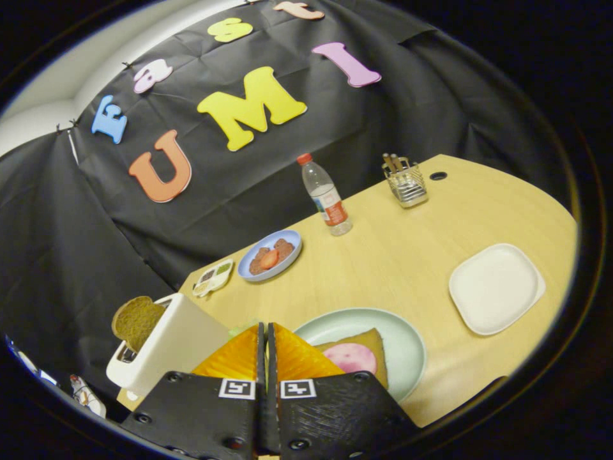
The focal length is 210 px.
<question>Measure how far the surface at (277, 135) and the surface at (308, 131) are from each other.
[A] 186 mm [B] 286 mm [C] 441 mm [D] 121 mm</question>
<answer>[D] 121 mm</answer>
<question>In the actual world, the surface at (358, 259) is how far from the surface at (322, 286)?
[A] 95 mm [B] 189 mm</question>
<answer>[A] 95 mm</answer>
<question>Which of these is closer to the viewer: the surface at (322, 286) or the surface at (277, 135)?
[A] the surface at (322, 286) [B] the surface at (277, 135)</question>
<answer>[A] the surface at (322, 286)</answer>
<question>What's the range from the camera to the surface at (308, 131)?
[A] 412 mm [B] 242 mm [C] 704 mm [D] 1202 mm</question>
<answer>[C] 704 mm</answer>
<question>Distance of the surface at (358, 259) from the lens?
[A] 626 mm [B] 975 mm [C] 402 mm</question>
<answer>[C] 402 mm</answer>
